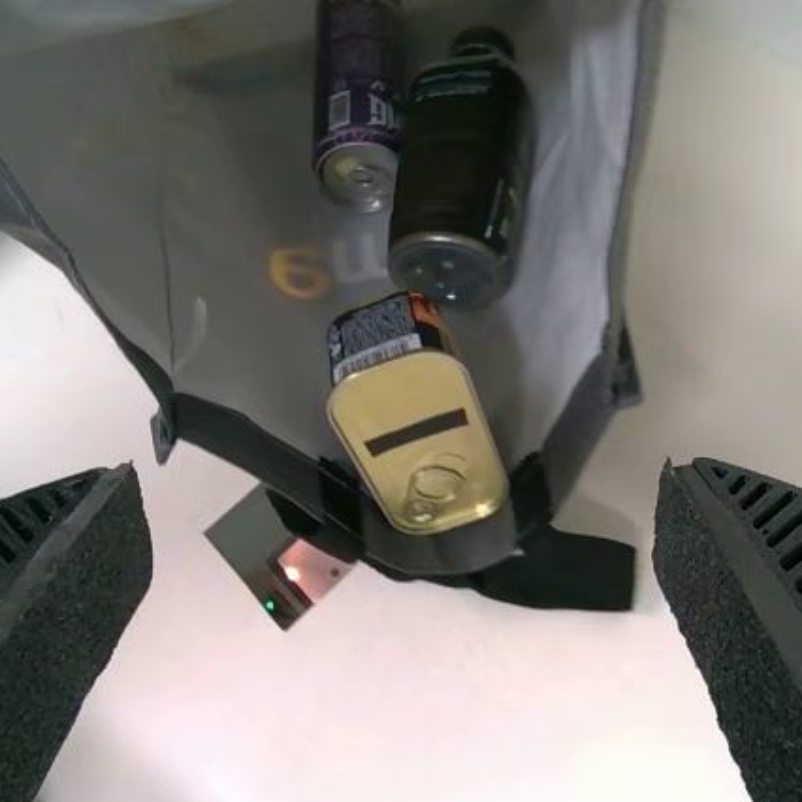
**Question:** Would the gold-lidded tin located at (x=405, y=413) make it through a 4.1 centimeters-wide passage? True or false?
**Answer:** False

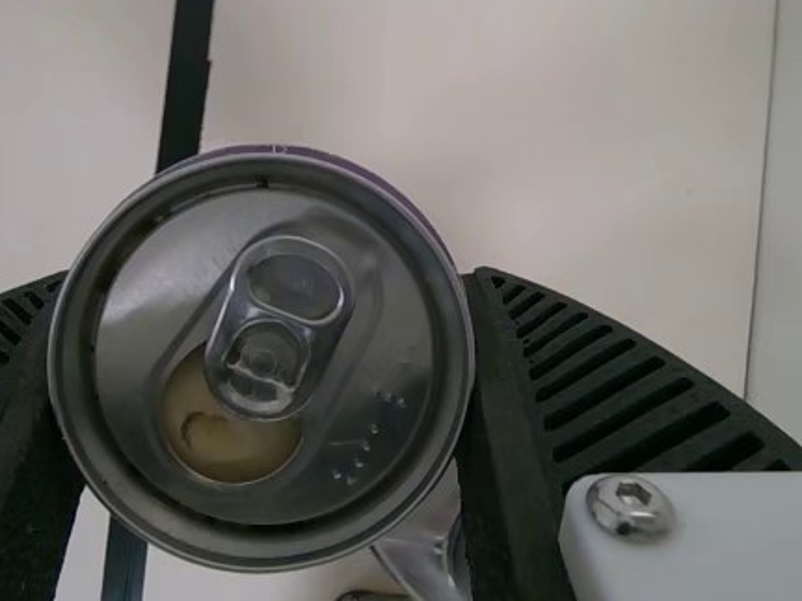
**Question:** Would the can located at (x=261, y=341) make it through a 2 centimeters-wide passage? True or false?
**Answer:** False

